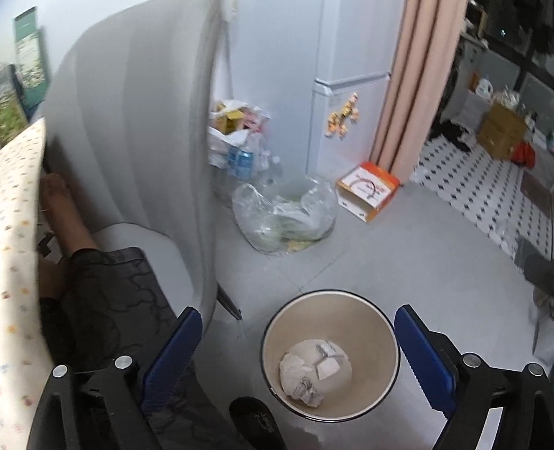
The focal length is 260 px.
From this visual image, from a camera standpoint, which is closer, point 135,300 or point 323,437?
point 135,300

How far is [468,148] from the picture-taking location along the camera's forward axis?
162.8cm

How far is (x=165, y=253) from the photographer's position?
48.2 centimetres

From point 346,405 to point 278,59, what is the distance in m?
1.011

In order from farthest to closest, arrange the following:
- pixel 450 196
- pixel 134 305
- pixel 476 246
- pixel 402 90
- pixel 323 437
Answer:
pixel 450 196 → pixel 476 246 → pixel 402 90 → pixel 323 437 → pixel 134 305

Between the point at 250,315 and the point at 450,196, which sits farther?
the point at 450,196

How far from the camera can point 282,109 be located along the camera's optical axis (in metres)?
0.892

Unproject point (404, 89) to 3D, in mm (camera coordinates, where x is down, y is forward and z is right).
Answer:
(-579, 872, 519)

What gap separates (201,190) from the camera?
0.969ft

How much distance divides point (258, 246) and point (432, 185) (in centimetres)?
106.6

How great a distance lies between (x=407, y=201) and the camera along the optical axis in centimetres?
119.3

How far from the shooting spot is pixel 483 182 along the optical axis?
4.439ft

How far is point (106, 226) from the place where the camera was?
1.714 ft

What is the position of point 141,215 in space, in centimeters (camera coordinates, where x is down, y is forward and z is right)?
(-2.5, 51.2, -30.1)

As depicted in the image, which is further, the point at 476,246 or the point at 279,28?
the point at 476,246

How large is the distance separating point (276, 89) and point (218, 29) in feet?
2.207

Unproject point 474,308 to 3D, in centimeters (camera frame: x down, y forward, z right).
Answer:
(34.6, 80.3, 83.0)

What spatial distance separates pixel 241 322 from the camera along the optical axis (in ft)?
2.701

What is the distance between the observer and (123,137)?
395 mm

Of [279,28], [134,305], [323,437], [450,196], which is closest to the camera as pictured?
[134,305]

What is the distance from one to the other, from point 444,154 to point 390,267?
1.174 metres

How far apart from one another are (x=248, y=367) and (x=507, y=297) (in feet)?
3.921

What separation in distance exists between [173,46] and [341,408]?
658mm
